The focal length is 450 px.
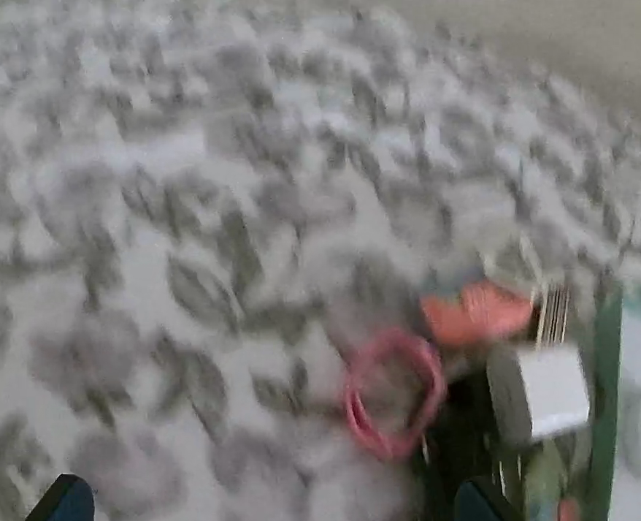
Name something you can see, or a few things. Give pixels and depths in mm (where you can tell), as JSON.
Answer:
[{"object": "pink ring", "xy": [394, 397]}, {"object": "tray", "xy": [606, 437], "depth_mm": 205}]

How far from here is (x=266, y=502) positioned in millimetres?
192

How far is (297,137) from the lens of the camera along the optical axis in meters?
0.326

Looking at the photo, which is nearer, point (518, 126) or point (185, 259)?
point (185, 259)

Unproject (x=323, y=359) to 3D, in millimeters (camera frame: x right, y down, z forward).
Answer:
(2, 52, 235)

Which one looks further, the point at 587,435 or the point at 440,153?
the point at 440,153

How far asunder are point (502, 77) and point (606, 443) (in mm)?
357

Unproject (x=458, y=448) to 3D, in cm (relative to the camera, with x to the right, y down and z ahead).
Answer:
(6.4, 8.0, 18.0)

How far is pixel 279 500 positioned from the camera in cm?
19.3

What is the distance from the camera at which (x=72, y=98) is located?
35.2cm

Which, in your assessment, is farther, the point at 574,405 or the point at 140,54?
the point at 140,54

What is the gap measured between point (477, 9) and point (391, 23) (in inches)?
4.53

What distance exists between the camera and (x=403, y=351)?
0.236 metres

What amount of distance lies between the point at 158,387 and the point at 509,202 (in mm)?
268

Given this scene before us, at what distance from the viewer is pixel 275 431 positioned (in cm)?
21.2

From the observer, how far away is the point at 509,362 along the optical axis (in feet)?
0.620

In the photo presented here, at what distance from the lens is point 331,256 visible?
0.271 m

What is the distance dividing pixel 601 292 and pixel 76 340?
350 mm
